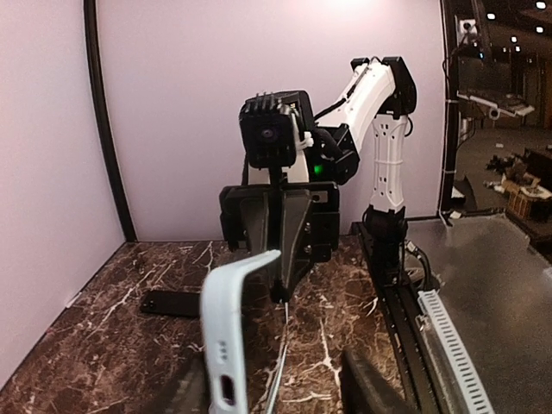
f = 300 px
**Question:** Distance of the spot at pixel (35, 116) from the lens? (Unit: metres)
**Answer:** about 0.530 m

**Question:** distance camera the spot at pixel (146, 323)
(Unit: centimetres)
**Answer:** about 53.5 cm

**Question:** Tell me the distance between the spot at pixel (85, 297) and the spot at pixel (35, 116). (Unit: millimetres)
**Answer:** about 459 mm

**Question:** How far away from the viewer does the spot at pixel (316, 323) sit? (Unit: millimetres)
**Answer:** about 508 mm

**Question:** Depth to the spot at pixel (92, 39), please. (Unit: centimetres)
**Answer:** about 67.9 cm

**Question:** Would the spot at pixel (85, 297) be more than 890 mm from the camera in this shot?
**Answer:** no

